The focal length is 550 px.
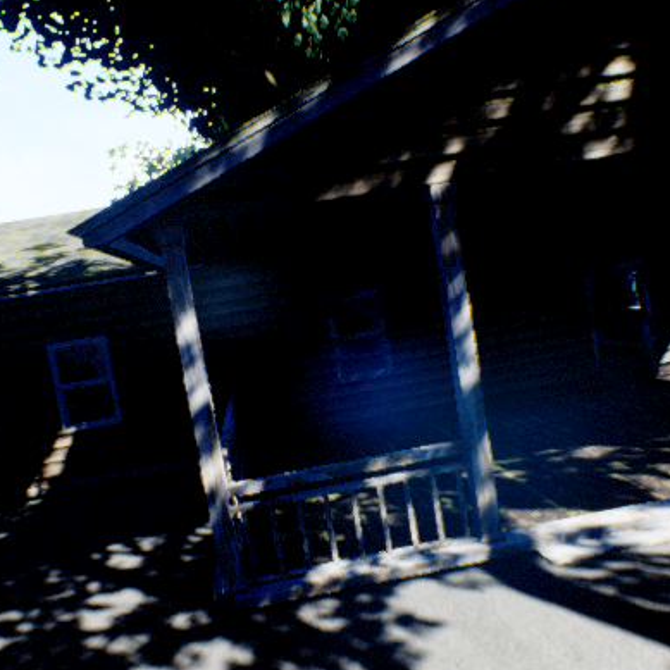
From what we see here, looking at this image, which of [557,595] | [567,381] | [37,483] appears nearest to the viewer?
[557,595]

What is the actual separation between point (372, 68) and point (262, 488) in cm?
374

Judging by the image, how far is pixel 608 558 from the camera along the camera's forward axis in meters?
5.22

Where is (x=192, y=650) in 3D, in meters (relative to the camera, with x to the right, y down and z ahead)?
(-1.23, 2.70, 4.60)

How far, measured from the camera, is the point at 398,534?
5.99 m

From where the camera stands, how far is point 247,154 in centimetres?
432

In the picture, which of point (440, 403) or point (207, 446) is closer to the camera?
point (207, 446)

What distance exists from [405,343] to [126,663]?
23.2ft

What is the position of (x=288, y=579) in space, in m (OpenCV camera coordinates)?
(-0.46, 2.32, 5.19)

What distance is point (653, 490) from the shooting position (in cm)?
626

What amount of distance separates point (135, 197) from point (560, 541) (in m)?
4.91

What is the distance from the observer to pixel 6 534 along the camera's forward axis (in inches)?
310

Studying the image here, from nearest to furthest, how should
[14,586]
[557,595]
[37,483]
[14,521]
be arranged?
1. [557,595]
2. [14,586]
3. [14,521]
4. [37,483]

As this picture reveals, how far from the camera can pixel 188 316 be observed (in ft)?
15.8

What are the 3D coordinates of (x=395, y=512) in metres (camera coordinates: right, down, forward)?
(0.69, 2.10, 6.57)

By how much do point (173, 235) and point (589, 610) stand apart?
4.60m

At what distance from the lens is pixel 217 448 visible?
494 centimetres

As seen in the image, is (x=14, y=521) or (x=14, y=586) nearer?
(x=14, y=586)

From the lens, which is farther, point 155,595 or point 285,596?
point 155,595

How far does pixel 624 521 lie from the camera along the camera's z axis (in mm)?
5501

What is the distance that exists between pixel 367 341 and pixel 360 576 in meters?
15.5

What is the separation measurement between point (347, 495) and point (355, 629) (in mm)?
2705

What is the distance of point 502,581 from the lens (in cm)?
507
